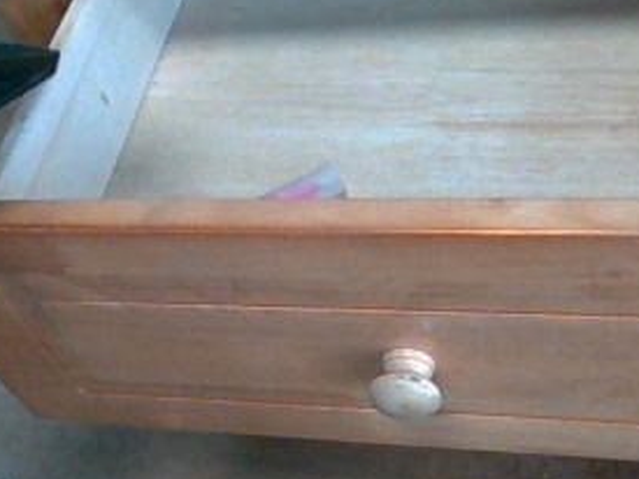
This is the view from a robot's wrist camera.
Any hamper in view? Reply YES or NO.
NO
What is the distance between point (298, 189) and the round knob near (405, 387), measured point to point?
152 mm
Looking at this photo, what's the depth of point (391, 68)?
485 mm
